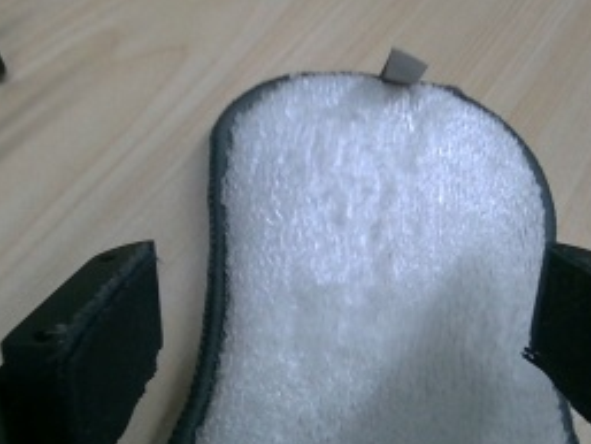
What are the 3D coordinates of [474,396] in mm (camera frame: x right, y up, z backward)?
(38, -37, -103)

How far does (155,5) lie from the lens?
17.4cm

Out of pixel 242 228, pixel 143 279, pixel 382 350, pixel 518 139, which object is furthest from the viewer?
pixel 518 139

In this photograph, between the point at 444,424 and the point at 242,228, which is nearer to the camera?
the point at 444,424

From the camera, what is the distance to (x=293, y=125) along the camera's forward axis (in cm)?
14.3

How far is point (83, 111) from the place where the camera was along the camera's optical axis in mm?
151

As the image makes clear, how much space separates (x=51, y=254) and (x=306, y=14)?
11.7 cm

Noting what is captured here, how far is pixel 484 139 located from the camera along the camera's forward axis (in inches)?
5.91

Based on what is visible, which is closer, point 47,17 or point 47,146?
point 47,146

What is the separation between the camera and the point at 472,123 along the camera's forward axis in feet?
0.503

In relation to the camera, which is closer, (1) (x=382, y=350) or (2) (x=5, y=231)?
(1) (x=382, y=350)

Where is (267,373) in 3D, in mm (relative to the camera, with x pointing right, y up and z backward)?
(-6, -31, -102)

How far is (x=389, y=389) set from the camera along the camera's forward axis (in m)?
0.102

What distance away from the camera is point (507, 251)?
0.127 m

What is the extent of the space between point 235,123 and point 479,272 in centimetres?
7.8

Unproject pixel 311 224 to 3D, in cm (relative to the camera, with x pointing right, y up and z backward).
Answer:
(0.4, -0.1, -12.4)

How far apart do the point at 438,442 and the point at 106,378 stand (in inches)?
2.60

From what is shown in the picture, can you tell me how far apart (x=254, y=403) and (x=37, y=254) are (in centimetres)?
7.2

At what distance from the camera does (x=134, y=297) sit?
0.081 m

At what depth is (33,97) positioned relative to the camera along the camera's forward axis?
151 millimetres

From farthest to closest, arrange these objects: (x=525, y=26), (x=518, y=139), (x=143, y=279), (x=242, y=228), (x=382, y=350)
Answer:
(x=525, y=26)
(x=518, y=139)
(x=242, y=228)
(x=382, y=350)
(x=143, y=279)

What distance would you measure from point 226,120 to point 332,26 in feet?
0.197

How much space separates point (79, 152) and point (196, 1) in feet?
0.233
